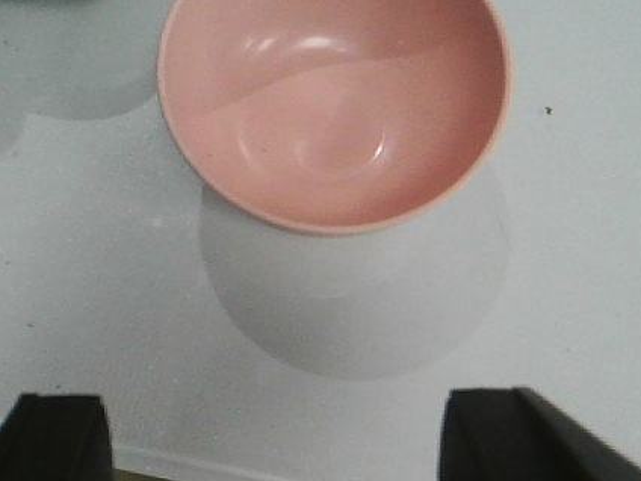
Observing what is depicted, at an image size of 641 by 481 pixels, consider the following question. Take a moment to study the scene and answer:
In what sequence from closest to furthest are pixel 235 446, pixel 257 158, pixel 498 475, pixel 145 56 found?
pixel 498 475 < pixel 235 446 < pixel 257 158 < pixel 145 56

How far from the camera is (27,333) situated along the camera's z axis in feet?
1.015

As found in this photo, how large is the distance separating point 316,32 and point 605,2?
14.6cm

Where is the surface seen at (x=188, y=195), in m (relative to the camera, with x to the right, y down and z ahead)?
(-0.059, -0.020, 0.331)

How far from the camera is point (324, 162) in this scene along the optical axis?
325mm

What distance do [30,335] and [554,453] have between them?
0.263 m

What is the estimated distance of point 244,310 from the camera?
31.8cm

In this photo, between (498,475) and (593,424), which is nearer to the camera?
(498,475)

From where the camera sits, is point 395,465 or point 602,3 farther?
point 602,3

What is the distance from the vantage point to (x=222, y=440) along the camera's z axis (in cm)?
30.2

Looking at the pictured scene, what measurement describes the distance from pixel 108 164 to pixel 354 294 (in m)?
0.126

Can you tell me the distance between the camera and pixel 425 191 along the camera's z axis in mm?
286

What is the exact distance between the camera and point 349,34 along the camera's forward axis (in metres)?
0.328

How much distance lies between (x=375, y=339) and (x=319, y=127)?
0.311 feet

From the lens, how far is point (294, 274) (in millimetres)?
323

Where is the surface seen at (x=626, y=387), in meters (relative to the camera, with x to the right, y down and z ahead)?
(0.125, 0.060, 0.319)

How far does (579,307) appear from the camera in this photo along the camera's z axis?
12.87 inches

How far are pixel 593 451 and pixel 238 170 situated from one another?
0.246 metres

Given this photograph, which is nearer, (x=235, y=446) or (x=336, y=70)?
(x=235, y=446)

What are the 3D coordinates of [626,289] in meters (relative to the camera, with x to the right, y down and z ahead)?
(0.129, 0.021, 0.330)

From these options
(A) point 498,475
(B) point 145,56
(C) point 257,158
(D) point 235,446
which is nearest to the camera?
(A) point 498,475

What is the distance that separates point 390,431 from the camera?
0.307 metres

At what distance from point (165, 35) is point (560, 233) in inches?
7.38
